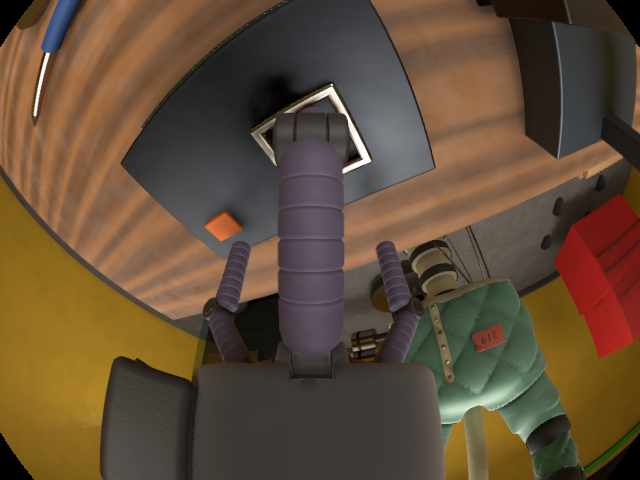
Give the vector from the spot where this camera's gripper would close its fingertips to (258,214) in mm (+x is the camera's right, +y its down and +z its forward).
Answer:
(-38, -1, 16)

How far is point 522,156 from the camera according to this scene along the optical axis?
15.9cm

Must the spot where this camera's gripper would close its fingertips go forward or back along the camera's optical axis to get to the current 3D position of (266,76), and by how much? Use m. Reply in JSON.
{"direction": "back", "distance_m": 0.047}

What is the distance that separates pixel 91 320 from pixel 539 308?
5789mm

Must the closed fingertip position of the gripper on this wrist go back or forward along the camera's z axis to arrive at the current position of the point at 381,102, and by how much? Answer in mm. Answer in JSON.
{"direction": "back", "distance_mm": 36}

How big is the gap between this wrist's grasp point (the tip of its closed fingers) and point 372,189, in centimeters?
4.0

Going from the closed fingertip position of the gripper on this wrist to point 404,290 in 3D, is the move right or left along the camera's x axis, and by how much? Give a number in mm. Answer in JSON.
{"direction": "right", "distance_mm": 53}

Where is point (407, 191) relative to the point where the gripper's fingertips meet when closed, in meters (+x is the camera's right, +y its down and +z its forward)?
(0.088, -0.030, 0.069)

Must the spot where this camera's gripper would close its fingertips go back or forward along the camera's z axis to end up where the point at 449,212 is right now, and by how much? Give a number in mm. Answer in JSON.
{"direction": "forward", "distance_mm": 87}

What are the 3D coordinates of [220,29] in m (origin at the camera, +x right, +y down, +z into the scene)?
(-0.068, -0.144, 0.094)

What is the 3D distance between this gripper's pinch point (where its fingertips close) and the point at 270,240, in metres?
0.127

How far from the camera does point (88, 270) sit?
1711mm

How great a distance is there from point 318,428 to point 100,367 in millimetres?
3251

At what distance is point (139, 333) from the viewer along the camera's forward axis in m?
2.115

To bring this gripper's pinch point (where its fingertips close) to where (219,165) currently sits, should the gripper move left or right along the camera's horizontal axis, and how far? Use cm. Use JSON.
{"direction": "left", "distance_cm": 5.5}

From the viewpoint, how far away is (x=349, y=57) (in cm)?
7.9

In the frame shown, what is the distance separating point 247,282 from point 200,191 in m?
0.202

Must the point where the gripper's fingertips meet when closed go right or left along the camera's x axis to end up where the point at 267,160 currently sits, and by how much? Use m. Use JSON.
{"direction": "left", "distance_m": 0.026}

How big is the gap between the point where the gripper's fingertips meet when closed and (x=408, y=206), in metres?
0.126

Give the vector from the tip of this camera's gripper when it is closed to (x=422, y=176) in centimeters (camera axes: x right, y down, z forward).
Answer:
(9.9, -4.3, 5.6)
